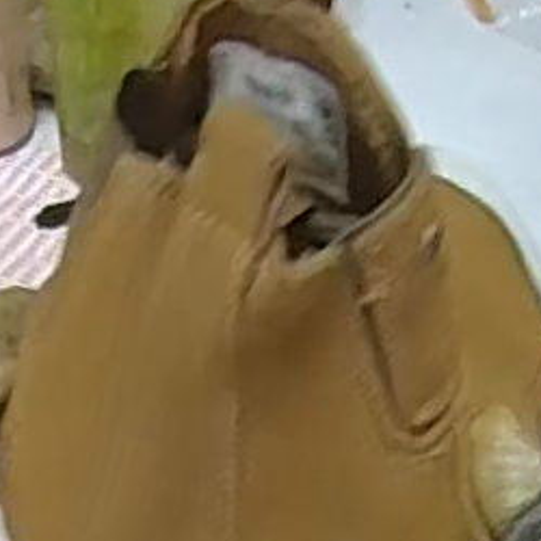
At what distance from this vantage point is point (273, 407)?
0.294m

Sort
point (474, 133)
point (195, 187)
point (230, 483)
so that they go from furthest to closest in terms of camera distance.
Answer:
point (474, 133) → point (230, 483) → point (195, 187)

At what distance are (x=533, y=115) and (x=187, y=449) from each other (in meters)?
0.575

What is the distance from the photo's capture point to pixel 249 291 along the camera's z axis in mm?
268

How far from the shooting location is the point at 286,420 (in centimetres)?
29.7

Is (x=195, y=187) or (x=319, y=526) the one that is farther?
(x=319, y=526)

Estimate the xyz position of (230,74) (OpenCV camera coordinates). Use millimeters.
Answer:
(-10, -50, 338)

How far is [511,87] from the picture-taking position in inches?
33.09

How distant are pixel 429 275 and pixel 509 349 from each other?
11.2 cm

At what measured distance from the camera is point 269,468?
0.994 ft

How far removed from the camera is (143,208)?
0.285 m

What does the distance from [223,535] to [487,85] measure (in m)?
0.581

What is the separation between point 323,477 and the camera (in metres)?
0.306

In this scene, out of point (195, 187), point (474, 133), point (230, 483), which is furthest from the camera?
point (474, 133)

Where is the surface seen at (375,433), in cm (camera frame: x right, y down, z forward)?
(2.5, 3.9, 30.3)

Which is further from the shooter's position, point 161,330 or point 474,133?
point 474,133

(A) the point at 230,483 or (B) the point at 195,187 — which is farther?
(A) the point at 230,483

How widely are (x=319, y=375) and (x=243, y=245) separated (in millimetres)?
41

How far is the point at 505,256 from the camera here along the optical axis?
45.5 cm

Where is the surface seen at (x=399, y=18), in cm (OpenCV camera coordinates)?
(8.7, -16.9, 88.4)

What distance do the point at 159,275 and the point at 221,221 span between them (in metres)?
0.023

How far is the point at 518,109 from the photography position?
82.9 centimetres
